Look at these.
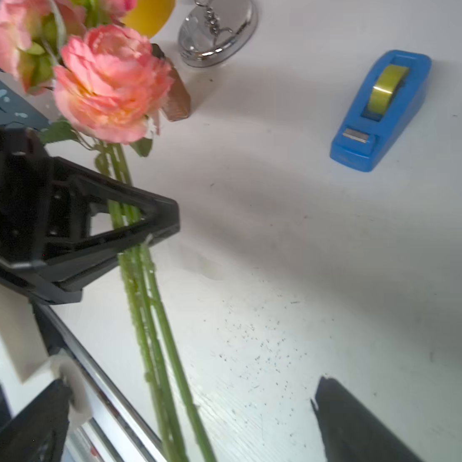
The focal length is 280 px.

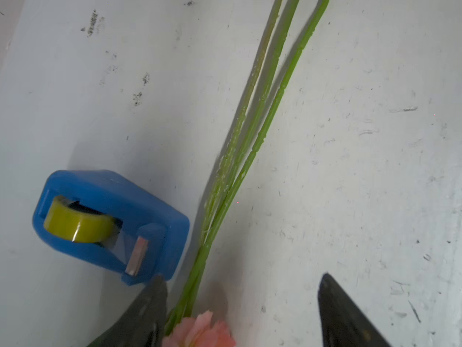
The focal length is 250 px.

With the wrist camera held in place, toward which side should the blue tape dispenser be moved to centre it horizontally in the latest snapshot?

right

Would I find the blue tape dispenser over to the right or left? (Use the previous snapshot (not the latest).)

right

